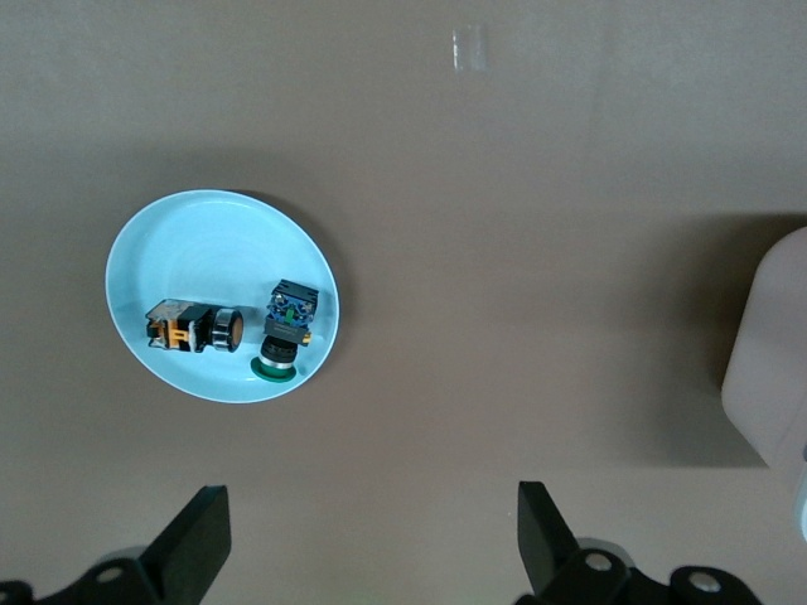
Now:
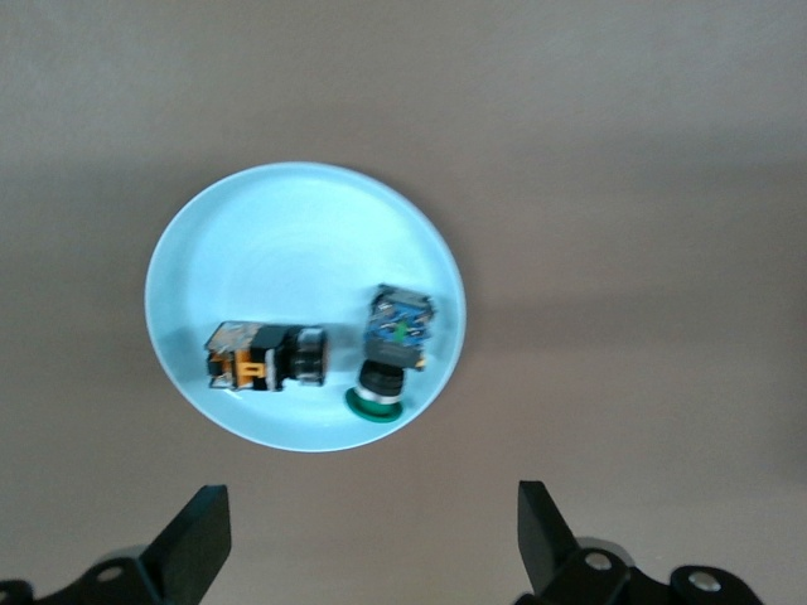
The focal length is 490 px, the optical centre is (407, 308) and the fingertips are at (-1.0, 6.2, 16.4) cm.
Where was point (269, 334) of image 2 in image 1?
[195, 310]
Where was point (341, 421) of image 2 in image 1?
[247, 380]
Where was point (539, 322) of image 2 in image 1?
[402, 315]
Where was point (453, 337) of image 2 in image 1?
[333, 322]
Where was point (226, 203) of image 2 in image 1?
[169, 212]
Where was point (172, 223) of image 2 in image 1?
[126, 226]
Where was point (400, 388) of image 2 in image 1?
[293, 358]
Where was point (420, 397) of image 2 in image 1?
[310, 366]
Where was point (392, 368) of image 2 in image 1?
[286, 343]
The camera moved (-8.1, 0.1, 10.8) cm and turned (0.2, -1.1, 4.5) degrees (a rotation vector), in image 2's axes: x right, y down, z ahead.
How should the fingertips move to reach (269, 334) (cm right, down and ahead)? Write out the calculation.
In image 1: (195, 310)
Lens distortion: small
Without the rotation = (195, 310) rotated by (-0.2, 1.1, -4.5) degrees = (207, 328)
Disparity in x = 207 - 269 = -62 px
Pixels from centre = 207 - 407 = -200 px
Depth = (focal length × move right - pixels from centre × move ahead) / disparity = (490 × (-8.1) - (-200) × 10.8) / (-62) = (-3969 - (-2160)) / (-62) = -1809 / (-62) = 29.2 cm
Right of the camera = (x - centre x) × depth / focal length = (269 - 407) × 29.2 / 490 = -8.2 cm
Down from the camera = (y - centre y) × depth / focal length = (334 - 308) × 29.2 / 490 = 1.5 cm
From the fingertips = (right, down, depth) - fingertips = (-8.2, 1.5, 29.2) - (-1.0, 6.2, 16.4) = (-7.2, -4.7, 12.8) cm
Is that point where the fingertips would close? no
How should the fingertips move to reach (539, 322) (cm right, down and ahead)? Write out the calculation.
In image 1: (402, 315)
Lens distortion: small
Without the rotation = (402, 315) rotated by (-0.2, 1.1, -4.5) degrees = (412, 317)
Disparity in x = 412 - 539 = -127 px
Pixels from centre = 412 - 407 = 5 px
Depth = (focal length × move right - pixels from centre × move ahead) / disparity = (490 × (-8.1) - 5 × 10.8) / (-127) = (-3969 - 54) / (-127) = -4023 / (-127) = 31.7 cm
Right of the camera = (x - centre x) × depth / focal length = (539 - 407) × 31.7 / 490 = 8.5 cm
Down from the camera = (y - centre y) × depth / focal length = (322 - 308) × 31.7 / 490 = 0.9 cm
From the fingertips = (right, down, depth) - fingertips = (8.5, 0.9, 31.7) - (-1.0, 6.2, 16.4) = (9.5, -5.3, 15.3) cm
Is that point where the fingertips would close? no
